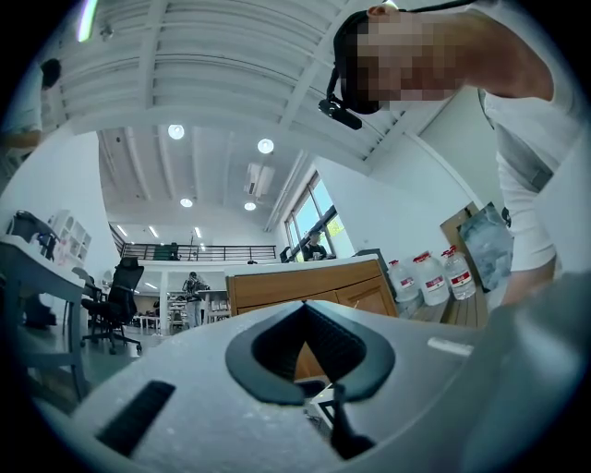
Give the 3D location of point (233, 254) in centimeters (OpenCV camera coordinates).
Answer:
(-322.3, 96.8, 635.0)

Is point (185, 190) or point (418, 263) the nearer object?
point (418, 263)

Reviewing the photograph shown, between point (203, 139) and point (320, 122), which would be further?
point (203, 139)

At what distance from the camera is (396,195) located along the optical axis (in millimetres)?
2203

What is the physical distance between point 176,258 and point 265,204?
5042mm

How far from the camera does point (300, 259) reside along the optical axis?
18.670ft

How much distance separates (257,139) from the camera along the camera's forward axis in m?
4.301

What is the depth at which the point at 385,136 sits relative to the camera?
2.150 m

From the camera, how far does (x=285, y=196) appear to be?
599.5cm

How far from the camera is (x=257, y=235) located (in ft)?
24.213

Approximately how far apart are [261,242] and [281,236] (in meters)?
1.210

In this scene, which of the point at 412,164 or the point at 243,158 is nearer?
the point at 412,164

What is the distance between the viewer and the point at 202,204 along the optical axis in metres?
6.568

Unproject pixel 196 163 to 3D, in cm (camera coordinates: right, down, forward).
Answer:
(-430.0, -294.7, 465.0)

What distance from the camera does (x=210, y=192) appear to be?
607.5 cm

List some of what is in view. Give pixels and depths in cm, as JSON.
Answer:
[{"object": "cabinet", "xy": [295, 288], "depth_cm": 34.6}]

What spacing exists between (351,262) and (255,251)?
271.98 inches

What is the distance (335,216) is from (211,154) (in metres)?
5.358
